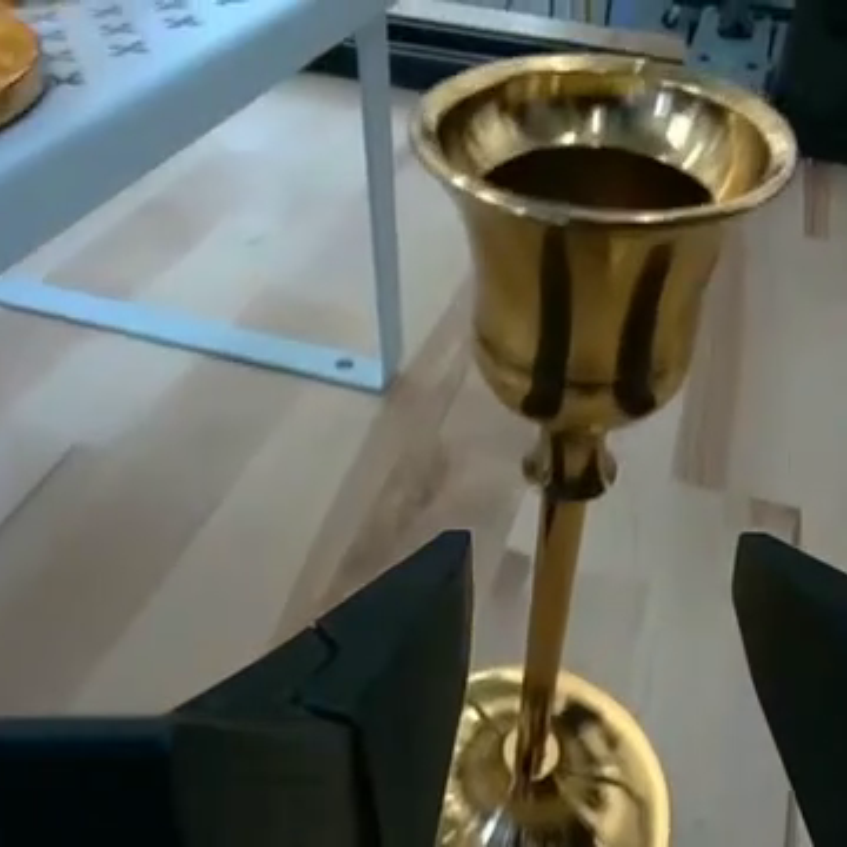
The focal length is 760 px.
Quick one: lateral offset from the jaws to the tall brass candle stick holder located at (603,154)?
left 0.1 in
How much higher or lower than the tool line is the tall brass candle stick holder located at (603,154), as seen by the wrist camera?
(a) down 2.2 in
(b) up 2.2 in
b
